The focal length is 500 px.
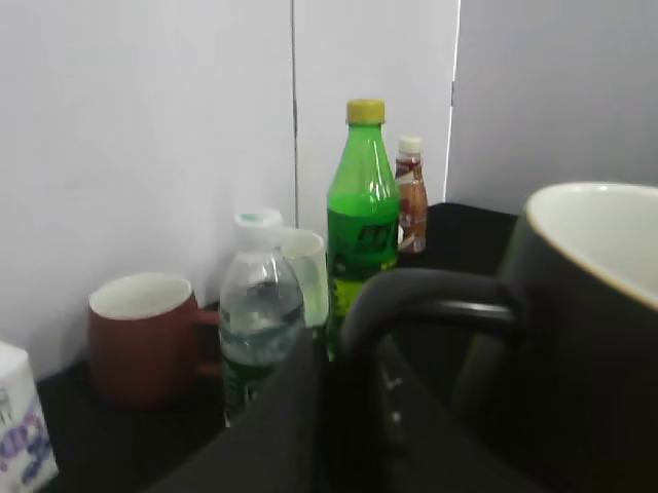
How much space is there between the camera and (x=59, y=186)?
44.9 centimetres

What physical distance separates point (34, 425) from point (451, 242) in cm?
52.9

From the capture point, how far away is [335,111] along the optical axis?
2.213 ft

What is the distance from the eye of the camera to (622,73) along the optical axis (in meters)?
0.681

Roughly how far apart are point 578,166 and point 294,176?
416mm

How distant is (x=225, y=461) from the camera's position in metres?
0.066

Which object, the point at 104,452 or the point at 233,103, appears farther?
the point at 233,103

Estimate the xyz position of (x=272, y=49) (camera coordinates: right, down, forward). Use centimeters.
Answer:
(-6.5, -20.8, 58.7)

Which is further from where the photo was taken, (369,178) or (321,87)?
(321,87)

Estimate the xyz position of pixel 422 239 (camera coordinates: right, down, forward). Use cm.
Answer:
(12.4, 1.4, 67.2)

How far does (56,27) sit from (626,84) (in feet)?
2.213

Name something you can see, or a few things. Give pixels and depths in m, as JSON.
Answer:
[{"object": "dark red cup", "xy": [139, 335], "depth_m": 0.365}]

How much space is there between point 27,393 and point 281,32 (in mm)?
452

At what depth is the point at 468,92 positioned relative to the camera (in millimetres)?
835

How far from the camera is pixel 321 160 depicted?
0.675 m

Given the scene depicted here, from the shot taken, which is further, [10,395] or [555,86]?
[555,86]

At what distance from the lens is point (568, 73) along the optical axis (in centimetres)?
72.4

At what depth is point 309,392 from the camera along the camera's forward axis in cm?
8.6
